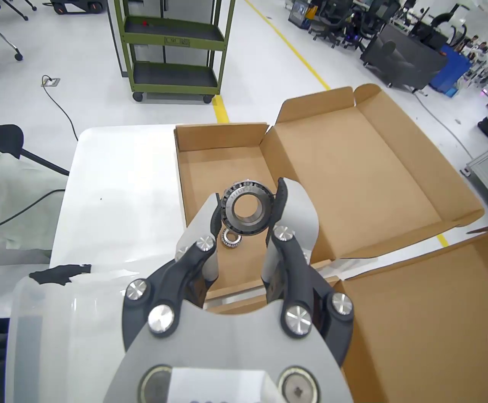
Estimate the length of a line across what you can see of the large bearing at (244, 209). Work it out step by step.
Physical size ≈ 3.9 cm
Edge pixels: (240, 234), (251, 180)
Size in pixels = √((251 − 240)² + (234 − 180)²) = 55 px
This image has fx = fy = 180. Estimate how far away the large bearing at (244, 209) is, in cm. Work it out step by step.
Distance from the camera = focal length × physical size / size in pixels = 180 × 3.9 / 55 = 12.8 cm
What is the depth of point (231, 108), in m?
1.416
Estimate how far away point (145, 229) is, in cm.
32.1
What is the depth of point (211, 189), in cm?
37.7
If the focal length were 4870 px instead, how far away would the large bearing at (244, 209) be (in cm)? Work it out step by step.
Distance from the camera = focal length × physical size / size in pixels = 4870 × 3.9 / 55 = 345.3 cm
